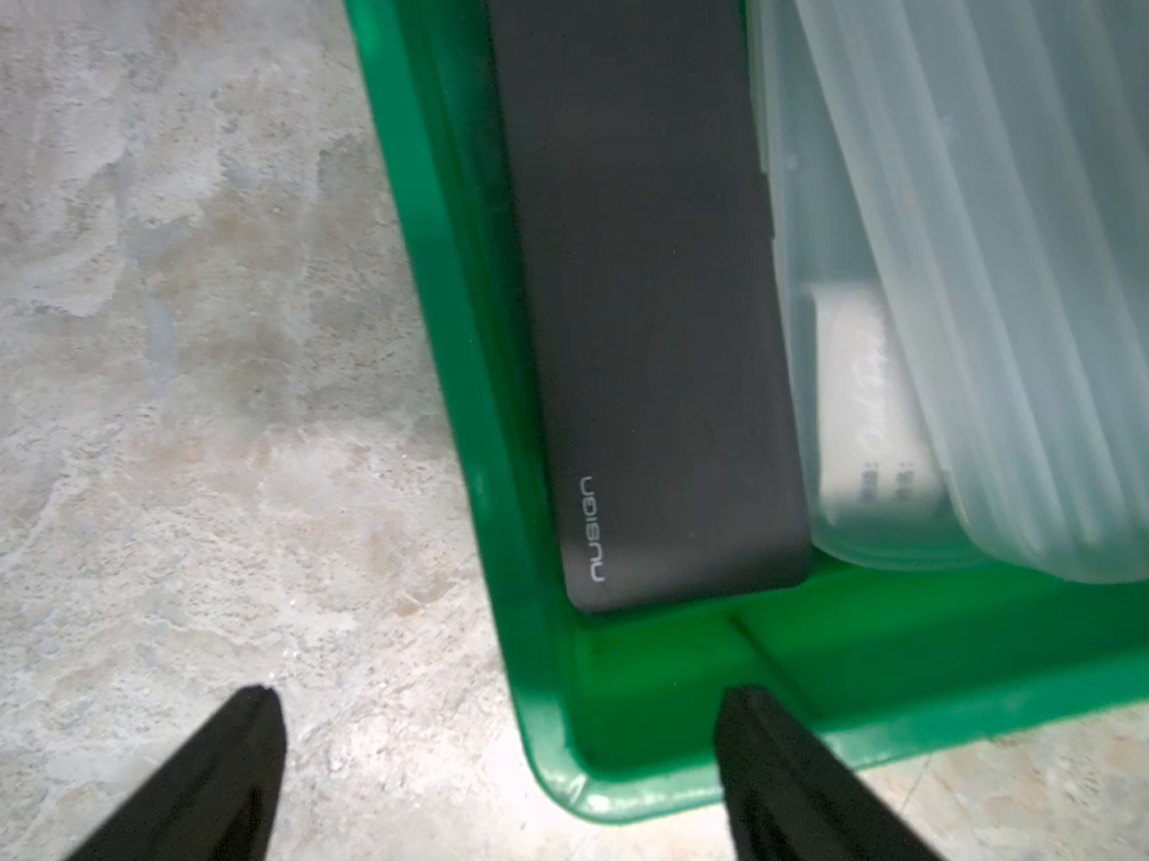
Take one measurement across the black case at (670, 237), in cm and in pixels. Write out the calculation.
Physical size ≈ 6.9 cm
Edges: (522, 257), (771, 225)
Apparent size = sqrt((771 - 522)^2 + (257 - 225)^2) = 251 px
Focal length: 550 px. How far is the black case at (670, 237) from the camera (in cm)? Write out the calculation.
Depth = focal length * physical size / apparent size = 550 * 6.9 / 251 = 15.1 cm
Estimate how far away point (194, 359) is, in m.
0.189
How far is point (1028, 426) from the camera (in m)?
0.150
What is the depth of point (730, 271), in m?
0.152
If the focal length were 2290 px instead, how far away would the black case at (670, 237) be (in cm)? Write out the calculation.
Depth = focal length * physical size / apparent size = 2290 * 6.9 / 251 = 63.0 cm
